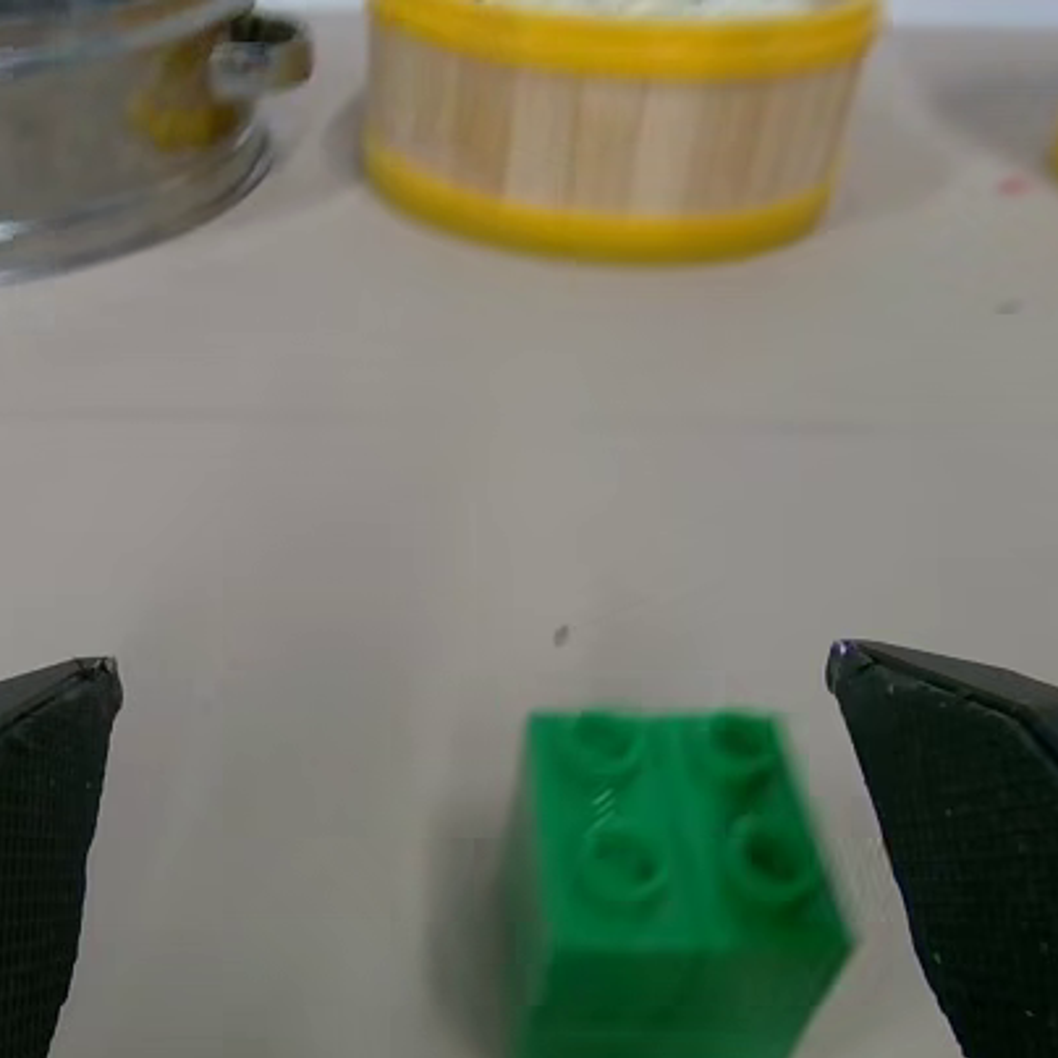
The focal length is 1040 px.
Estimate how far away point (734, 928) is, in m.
0.103
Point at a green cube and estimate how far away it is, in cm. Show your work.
Pixel: (676, 899)
Edges: (530, 901), (842, 908)
Span in the image = √((842 − 530)² + (908 − 901)²) = 312 px
Physical span ≈ 3.1 cm
Depth = focal length × physical span / span in the image = 1040 × 3.1 / 312 = 10.3 cm
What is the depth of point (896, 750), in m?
0.091
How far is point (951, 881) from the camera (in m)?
0.081
